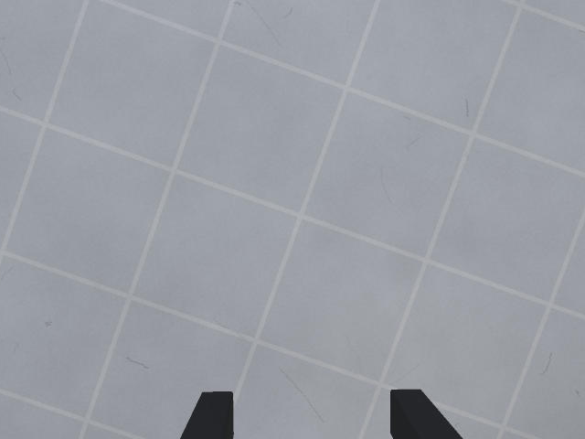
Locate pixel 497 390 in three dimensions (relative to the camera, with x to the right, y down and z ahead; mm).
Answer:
(73, 61, 176)

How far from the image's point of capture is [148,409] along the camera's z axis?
0.564 feet

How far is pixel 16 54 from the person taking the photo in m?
0.165

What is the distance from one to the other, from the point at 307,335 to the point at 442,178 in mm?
72

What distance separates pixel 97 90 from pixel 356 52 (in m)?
0.090

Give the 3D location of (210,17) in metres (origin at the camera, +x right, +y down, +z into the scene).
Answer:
(-0.028, -0.069, 0.167)

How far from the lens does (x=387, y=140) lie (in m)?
0.171

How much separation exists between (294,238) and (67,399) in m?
0.098

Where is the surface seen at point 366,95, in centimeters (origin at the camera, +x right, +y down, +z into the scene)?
(2.6, -4.3, 17.0)

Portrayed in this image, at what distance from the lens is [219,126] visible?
168 millimetres

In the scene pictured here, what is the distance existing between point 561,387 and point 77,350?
0.565 feet

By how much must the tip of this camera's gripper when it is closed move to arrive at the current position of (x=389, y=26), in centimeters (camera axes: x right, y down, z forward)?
(2.8, -12.4, 2.4)

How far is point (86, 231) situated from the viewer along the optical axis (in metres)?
0.168

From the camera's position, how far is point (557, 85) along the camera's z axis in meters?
0.172

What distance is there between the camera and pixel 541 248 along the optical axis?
175 millimetres

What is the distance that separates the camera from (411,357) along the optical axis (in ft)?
0.573

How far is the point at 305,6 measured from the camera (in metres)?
0.168
